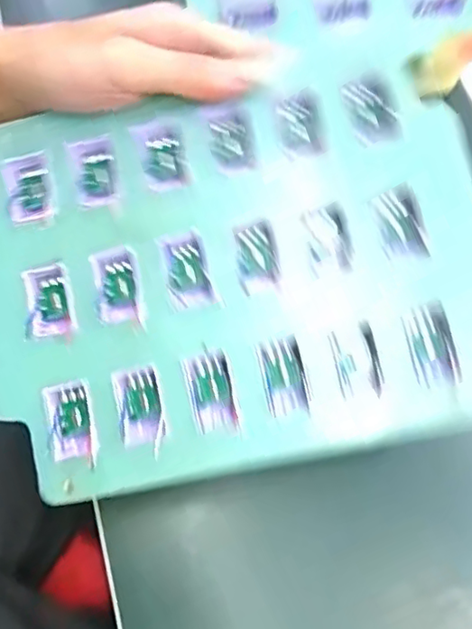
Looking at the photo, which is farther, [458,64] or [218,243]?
[458,64]

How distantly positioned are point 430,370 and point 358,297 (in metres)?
0.04

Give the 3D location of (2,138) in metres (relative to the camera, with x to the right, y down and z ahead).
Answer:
(-0.111, -0.083, 0.276)

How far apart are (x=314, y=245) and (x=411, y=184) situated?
4.9cm

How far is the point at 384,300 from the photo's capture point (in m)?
0.26

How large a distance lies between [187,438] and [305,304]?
0.260 feet

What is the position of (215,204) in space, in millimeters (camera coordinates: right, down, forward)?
(-10, -51, 274)

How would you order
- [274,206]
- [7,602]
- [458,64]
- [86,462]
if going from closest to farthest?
[86,462]
[274,206]
[458,64]
[7,602]

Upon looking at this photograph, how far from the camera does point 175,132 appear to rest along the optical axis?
0.28 meters

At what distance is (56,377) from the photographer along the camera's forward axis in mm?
255

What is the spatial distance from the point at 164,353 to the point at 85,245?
6.2cm

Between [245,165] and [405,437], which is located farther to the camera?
[245,165]

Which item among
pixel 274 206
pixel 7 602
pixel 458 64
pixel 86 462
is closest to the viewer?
pixel 86 462

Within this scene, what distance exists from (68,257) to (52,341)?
0.129 ft

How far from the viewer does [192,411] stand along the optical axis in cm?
25.6

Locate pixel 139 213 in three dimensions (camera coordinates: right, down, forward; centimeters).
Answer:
(-4.5, -4.6, 26.9)

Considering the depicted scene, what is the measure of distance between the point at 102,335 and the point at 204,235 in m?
0.07

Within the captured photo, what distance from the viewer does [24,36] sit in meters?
0.27

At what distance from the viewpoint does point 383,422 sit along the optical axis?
253mm

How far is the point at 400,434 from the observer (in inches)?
9.95

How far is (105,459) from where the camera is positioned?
249 millimetres

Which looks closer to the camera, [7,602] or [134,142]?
[134,142]

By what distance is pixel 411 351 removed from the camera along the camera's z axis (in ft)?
0.84
